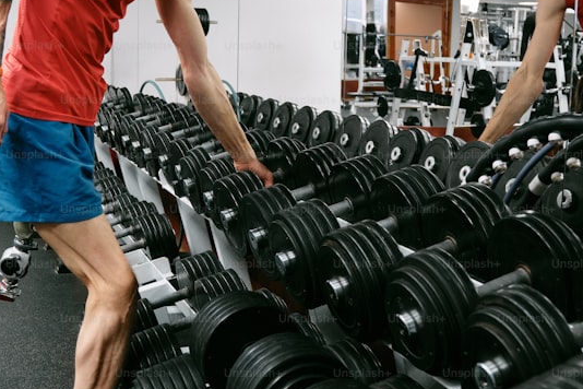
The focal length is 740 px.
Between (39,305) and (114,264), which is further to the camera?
(39,305)

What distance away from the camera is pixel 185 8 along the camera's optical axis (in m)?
2.01

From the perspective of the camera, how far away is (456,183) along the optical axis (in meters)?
2.24

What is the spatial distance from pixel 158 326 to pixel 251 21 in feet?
11.3

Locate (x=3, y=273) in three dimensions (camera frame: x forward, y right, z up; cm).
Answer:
(250, -96, -26)

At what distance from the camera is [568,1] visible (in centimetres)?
226

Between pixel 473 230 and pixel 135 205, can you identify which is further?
pixel 135 205

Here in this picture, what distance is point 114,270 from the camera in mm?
1728

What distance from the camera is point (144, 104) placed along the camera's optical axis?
4.70 meters

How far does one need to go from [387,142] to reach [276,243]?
88 centimetres

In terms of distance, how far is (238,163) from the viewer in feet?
7.72

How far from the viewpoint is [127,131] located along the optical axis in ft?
13.5

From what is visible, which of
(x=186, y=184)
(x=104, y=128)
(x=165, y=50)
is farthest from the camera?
(x=165, y=50)

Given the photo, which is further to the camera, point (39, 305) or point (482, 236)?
point (39, 305)

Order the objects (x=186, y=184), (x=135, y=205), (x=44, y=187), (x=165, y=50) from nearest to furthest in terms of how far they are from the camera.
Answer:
1. (x=44, y=187)
2. (x=186, y=184)
3. (x=135, y=205)
4. (x=165, y=50)

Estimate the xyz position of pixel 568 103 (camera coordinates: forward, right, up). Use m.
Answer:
(2.41, 0.92, 0.30)

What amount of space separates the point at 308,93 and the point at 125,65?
1.94 meters

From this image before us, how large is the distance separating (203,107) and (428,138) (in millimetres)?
851

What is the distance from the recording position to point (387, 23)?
4247mm

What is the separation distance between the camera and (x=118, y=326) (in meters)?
1.73

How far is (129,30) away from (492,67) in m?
4.24

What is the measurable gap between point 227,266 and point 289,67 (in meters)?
2.86

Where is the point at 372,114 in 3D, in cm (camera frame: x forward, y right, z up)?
(537, 60, 59)
